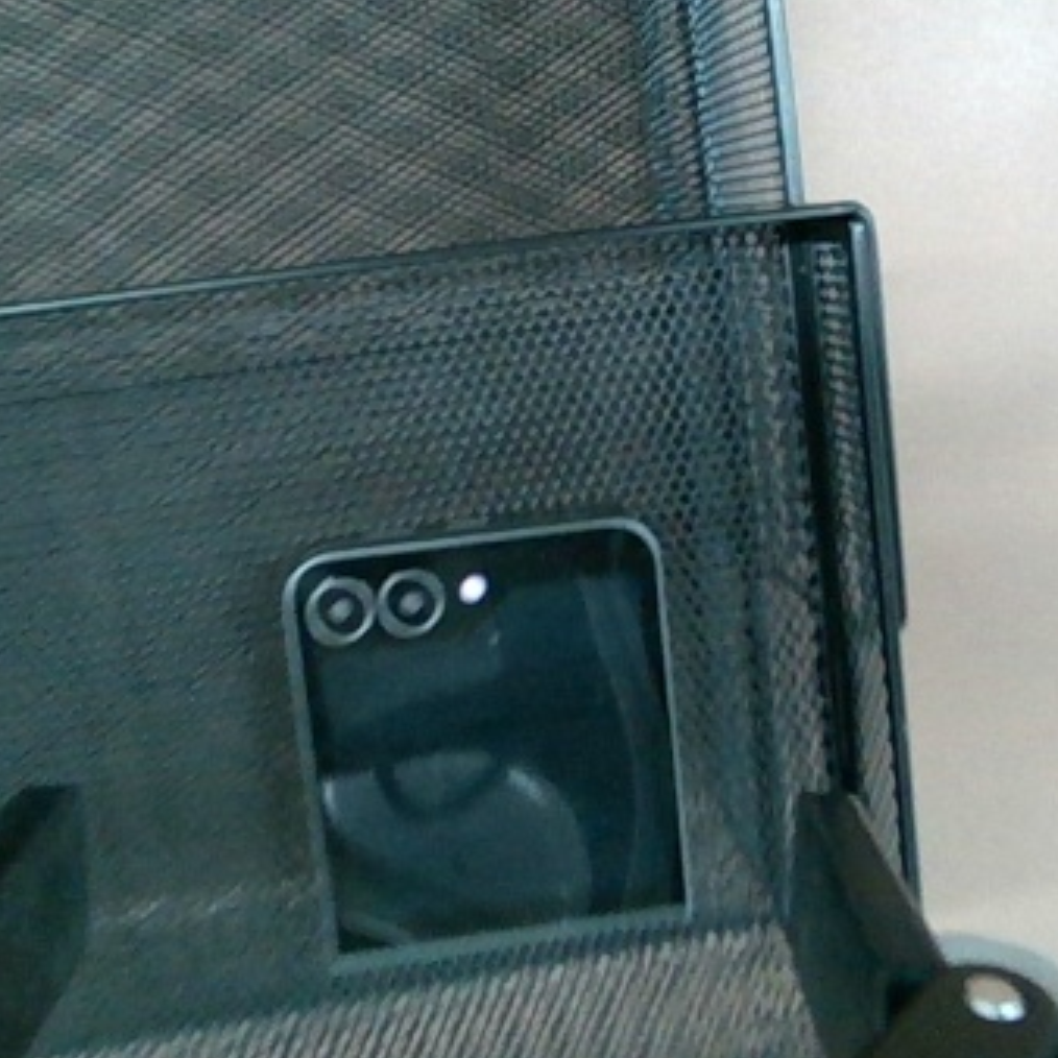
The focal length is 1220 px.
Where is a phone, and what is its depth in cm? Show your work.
Pixel: (477, 674)
Endpoints: (467, 535), (511, 936)
Size in the image = √((511 - 467)² + (936 - 535)²) = 403 px
Actual size ≈ 8.1 cm
Distance from the camera = focal length × actual size / size in the image = 1220 × 8.1 / 403 = 24.5 cm
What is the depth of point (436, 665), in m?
0.23
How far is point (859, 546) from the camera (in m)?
0.23
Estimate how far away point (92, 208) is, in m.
0.34
